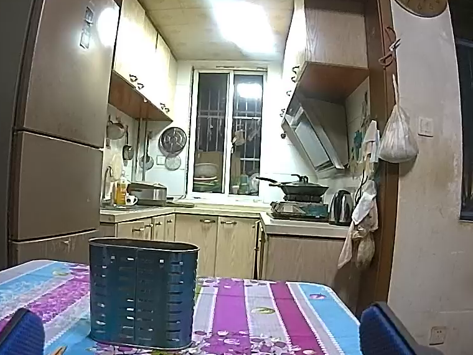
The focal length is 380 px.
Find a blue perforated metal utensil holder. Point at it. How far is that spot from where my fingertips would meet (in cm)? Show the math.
Where the fingertips would meet: at (205, 310), depth ≈ 12.9 cm
Blue perforated metal utensil holder: at (143, 283), depth ≈ 48.7 cm
Forward = object depth - fingertip depth = 48.7 - 12.9 = 35.8 cm
Right of the fingertips ≈ -7.7 cm
Down from the fingertips ≈ 6.5 cm
Distance = √(forward² + right² + down²) = √(35.8² + (-7.7)² + 6.5²) = 37.2 cm
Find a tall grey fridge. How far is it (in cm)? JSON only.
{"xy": [29, 47], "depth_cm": 107.7}
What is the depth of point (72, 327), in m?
0.536
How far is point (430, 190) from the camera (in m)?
1.529
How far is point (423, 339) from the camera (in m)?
1.541
